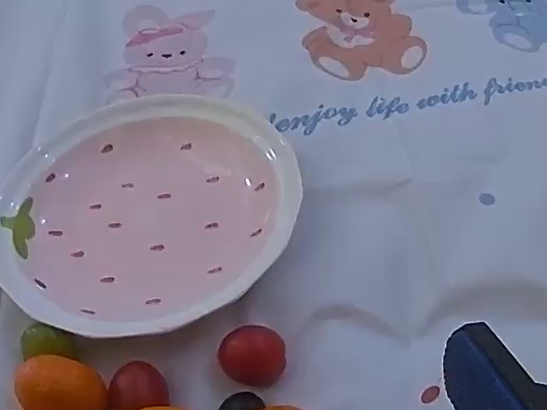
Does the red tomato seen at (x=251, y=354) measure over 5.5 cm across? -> Nope
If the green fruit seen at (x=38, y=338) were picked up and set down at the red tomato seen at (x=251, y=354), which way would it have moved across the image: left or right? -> Right
